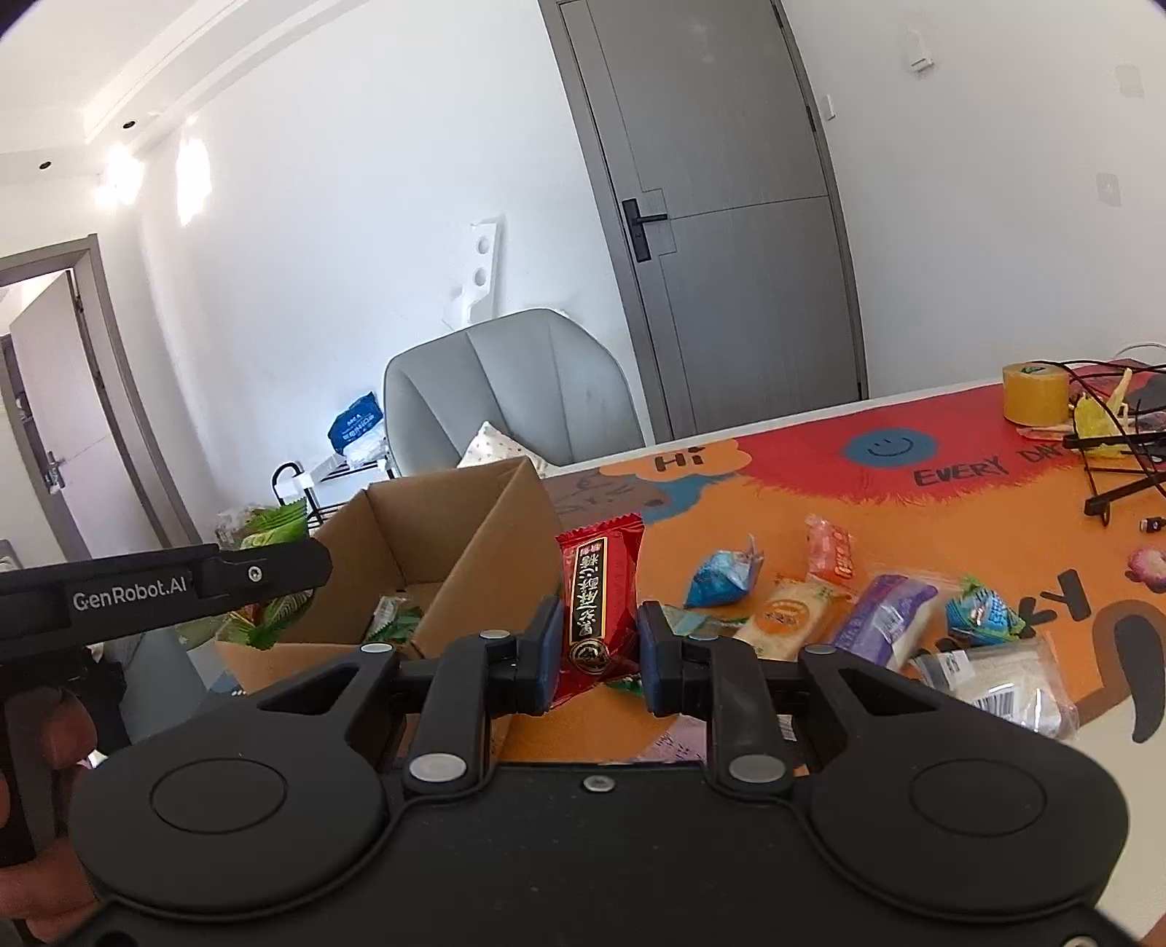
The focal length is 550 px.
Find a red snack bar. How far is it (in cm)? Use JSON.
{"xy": [601, 553], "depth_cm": 14.1}
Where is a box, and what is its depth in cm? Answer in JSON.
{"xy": [382, 537], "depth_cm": 41.2}
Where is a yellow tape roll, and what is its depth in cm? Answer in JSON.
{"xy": [1034, 389], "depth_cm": 38.4}
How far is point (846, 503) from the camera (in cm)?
38.9
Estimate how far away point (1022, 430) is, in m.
0.397
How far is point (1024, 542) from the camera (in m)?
0.277
